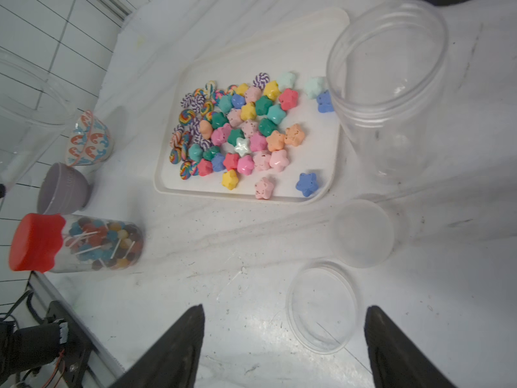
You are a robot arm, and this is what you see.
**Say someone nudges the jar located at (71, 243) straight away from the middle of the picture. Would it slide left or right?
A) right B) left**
B) left

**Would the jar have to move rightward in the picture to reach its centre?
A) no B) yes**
B) yes

